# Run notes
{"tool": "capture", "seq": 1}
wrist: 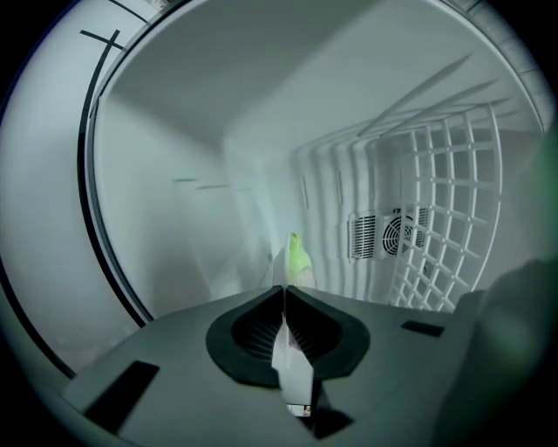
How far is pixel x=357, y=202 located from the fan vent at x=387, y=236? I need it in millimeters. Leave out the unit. 88
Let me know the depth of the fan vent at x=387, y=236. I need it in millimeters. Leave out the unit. 206
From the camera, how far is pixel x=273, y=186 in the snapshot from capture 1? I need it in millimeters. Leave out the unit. 217
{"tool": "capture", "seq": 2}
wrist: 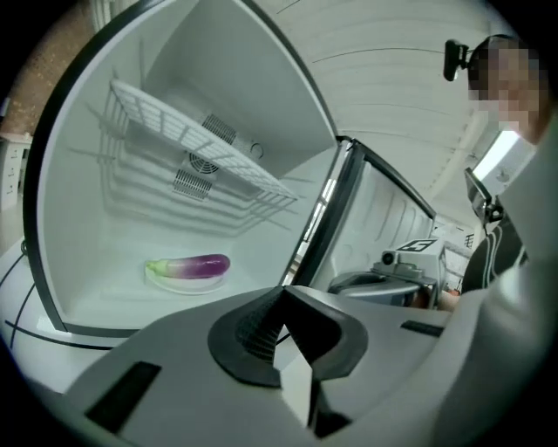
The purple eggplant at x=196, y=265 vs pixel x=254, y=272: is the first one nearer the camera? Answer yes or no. yes
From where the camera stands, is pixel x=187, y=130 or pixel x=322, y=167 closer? pixel x=187, y=130
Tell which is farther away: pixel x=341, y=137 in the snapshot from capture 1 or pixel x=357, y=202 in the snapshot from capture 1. pixel x=357, y=202 in the snapshot from capture 1
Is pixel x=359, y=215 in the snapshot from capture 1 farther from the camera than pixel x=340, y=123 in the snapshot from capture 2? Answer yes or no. no
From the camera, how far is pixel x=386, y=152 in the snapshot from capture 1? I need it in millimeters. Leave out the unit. 172
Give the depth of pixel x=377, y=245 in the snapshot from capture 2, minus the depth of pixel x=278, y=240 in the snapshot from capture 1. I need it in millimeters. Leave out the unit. 45
